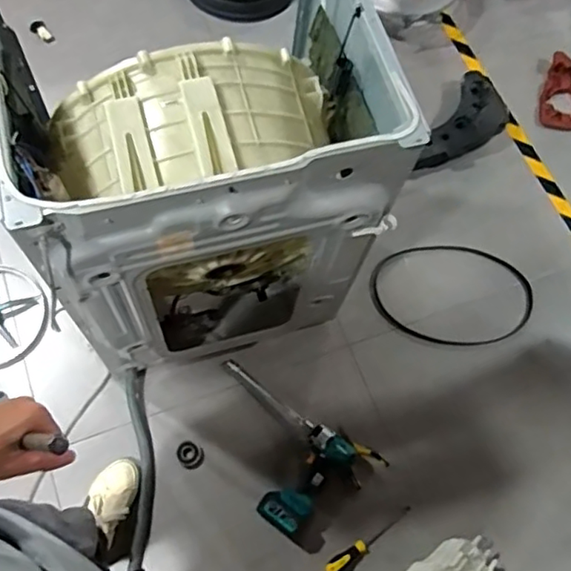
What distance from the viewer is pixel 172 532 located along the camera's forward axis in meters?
1.303

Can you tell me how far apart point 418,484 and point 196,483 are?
1.739ft

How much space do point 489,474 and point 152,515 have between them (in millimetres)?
807

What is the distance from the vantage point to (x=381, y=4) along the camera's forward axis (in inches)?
72.76

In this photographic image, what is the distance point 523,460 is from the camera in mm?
1431

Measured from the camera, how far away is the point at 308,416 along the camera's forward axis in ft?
4.629

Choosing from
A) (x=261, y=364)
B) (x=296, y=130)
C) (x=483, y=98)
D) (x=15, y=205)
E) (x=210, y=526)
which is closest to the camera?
(x=15, y=205)

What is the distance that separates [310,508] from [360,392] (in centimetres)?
31.1

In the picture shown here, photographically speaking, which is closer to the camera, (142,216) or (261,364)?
(142,216)

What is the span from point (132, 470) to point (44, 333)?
1.318ft

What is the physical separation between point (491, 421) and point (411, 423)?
19.7cm

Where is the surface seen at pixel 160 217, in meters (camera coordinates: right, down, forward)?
(-0.171, -0.092, 0.799)

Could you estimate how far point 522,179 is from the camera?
1.755m

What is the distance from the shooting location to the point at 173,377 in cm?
142.7

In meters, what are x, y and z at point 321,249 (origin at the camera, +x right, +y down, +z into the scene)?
(0.062, -0.062, 1.031)

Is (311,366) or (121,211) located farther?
(311,366)

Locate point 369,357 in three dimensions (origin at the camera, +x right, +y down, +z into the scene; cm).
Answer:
(21.5, 18.6, 150.5)

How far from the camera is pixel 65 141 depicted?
0.944 m

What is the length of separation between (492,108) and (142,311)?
128.5cm

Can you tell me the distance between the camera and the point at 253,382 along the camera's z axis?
4.718ft

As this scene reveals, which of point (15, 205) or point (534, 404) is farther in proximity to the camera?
point (534, 404)

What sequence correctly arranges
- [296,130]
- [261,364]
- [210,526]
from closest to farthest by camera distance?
1. [296,130]
2. [210,526]
3. [261,364]

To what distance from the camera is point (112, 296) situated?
3.127ft
